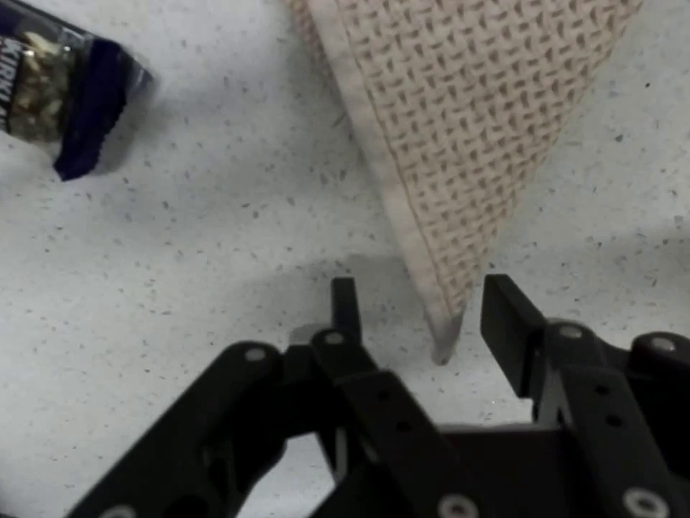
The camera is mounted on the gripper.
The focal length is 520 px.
Camera-to-point at (x=560, y=288) range (cm)? Roughly is fine. -> 20 cm
Camera-to-point at (x=409, y=206) range (cm)? Roughly is fine. -> 16 cm
Camera-to-point at (x=359, y=236) range (cm)? Roughly is fine. -> 19 cm
Camera-to-point at (x=26, y=320) range (cm)? Roughly is fine. -> 22 cm
Camera-to-point at (x=532, y=470) range (cm)? Roughly is fine. -> 9 cm
